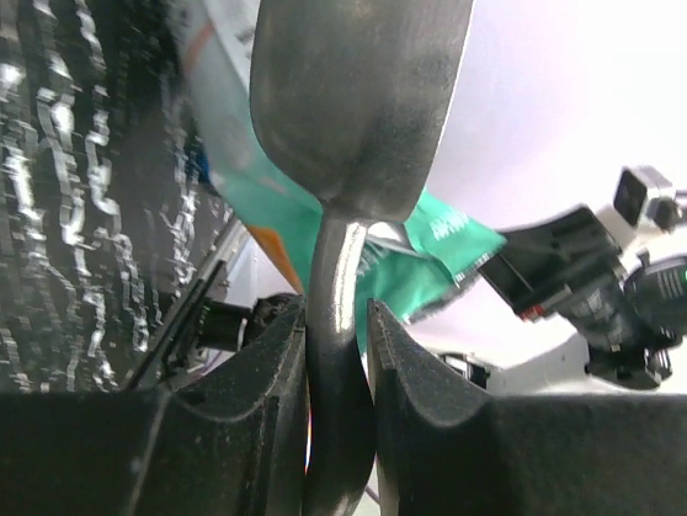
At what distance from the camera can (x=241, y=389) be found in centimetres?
7.9

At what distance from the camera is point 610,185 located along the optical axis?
28.93 inches

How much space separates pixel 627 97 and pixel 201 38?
600mm

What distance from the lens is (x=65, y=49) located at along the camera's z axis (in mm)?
286

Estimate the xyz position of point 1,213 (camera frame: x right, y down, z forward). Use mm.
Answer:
(-186, -24, 260)

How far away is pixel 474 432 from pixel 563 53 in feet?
2.407

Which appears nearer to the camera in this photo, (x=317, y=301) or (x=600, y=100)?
(x=317, y=301)

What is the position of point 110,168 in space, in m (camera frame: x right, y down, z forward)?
(-0.175, -0.067, 0.360)

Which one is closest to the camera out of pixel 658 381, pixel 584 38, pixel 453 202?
pixel 658 381

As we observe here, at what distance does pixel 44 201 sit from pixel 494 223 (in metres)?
0.673

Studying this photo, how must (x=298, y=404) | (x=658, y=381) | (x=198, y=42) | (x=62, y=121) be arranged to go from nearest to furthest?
(x=298, y=404) → (x=62, y=121) → (x=198, y=42) → (x=658, y=381)

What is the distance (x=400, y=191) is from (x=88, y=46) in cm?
29.8

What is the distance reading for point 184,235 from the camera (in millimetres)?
535

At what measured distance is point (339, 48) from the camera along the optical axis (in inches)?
3.48

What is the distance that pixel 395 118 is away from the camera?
91 millimetres

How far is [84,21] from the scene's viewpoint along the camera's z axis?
0.298m

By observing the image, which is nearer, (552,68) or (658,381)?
(658,381)

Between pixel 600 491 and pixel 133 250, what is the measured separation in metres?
0.441

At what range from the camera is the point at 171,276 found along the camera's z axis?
518mm

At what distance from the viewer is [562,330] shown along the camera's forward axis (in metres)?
0.910

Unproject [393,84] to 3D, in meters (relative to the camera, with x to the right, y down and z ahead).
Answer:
(0.009, -0.032, 0.087)

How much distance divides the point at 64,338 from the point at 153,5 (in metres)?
0.264

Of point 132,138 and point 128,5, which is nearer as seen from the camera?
point 128,5
